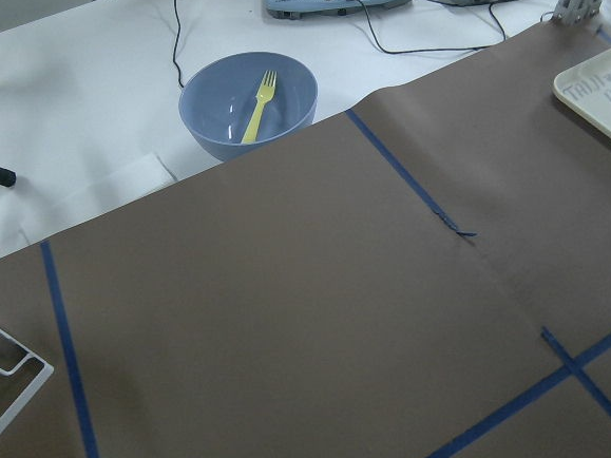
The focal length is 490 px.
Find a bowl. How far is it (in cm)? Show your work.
Location: (218, 96)
Edge pixels: (187, 127), (310, 71)
Span in pixels = √((310 - 187)² + (127 - 71)²) = 135 px
Actual span ≈ 19.3 cm
Depth = focal length × actual span / span in pixels = 490 × 19.3 / 135 = 70.1 cm
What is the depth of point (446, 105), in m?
0.65
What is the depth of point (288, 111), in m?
0.73
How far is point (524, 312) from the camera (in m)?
0.47
